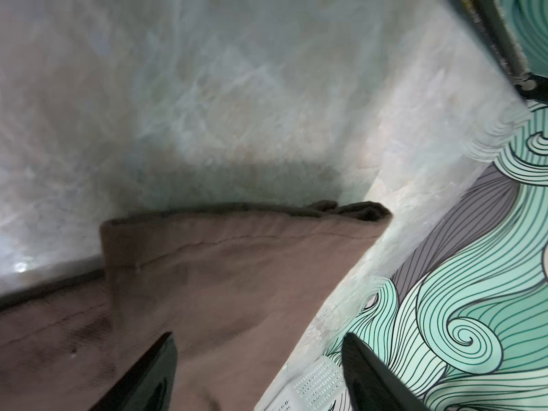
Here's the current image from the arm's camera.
Prompt: How far is it from the spot at pixel (204,70) over to the spot at pixel (380,127), in millimeters?
Response: 119 millimeters

Prompt: Is it the spot at pixel (512,135) or the spot at pixel (329,34) that's closer to the camera?
Response: The spot at pixel (329,34)

Prompt: Which one is deeper in the image, the spot at pixel (380,127) or the spot at pixel (17,322)?
Response: The spot at pixel (380,127)

Prompt: Guess how far the spot at pixel (127,184) is from the lens. I need it in millimeters.
Response: 74 millimeters

